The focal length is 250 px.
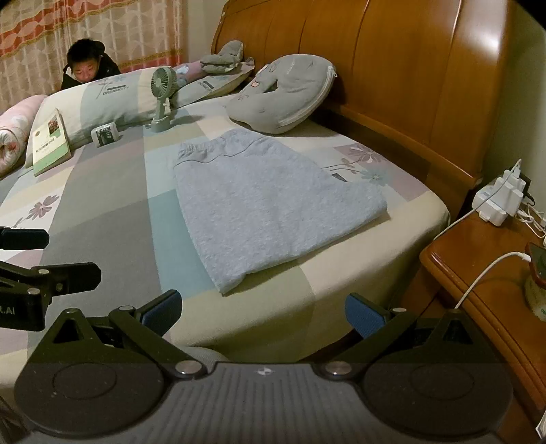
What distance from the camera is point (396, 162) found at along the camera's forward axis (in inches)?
19.51

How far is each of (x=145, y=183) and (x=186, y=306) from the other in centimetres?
31.5

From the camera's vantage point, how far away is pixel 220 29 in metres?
1.26

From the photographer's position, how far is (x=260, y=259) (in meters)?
0.29

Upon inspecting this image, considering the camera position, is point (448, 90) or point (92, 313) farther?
point (448, 90)

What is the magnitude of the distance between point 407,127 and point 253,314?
466 mm

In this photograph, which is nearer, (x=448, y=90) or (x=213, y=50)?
(x=448, y=90)

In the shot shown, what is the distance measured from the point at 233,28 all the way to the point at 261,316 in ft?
4.91

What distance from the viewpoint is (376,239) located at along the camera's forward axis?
1.100ft

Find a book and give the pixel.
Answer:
(51, 143)

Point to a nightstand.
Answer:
(487, 290)

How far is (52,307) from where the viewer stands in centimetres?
25.4

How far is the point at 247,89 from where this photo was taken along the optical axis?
0.72 metres

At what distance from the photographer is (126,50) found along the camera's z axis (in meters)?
1.67

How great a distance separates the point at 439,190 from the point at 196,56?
2651 millimetres

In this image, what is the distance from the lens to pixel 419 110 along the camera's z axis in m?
0.39

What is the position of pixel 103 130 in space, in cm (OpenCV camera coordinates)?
(-51.8, -33.4, 64.4)

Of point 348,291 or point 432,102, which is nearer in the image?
point 348,291

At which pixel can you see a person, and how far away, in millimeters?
[87, 68], 861 millimeters

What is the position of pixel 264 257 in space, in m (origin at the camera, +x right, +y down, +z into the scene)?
(-0.001, 0.026, 0.294)
